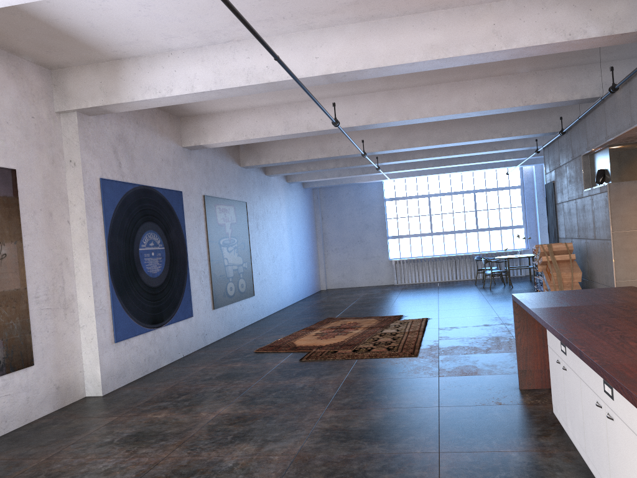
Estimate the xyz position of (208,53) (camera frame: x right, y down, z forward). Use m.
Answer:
(-1.52, -2.24, 6.25)

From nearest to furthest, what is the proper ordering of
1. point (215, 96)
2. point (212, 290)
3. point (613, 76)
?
point (215, 96), point (613, 76), point (212, 290)

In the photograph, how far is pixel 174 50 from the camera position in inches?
248

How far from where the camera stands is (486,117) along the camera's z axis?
37.0 ft

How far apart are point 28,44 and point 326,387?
4868 millimetres

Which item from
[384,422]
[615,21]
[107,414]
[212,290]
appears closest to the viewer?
[384,422]

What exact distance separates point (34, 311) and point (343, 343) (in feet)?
14.4

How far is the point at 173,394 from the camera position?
21.3 feet

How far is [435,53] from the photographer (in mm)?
5819

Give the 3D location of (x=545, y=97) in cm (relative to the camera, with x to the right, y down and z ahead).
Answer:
(309, -233, 838)

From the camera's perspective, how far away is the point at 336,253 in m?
19.4

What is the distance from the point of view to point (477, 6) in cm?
573

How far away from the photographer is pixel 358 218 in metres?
19.2

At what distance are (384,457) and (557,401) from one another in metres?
1.41

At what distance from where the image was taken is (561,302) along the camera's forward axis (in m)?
4.69

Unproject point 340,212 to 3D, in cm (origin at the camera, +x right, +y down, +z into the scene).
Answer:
(-5, -135, 1933)

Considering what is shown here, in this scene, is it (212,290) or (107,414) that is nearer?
(107,414)

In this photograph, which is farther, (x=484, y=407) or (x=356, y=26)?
(x=356, y=26)

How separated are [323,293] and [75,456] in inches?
526

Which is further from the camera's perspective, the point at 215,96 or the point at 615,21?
the point at 215,96

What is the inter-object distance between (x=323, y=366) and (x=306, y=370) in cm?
28

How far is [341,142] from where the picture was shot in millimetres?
11806

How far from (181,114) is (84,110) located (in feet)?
8.73
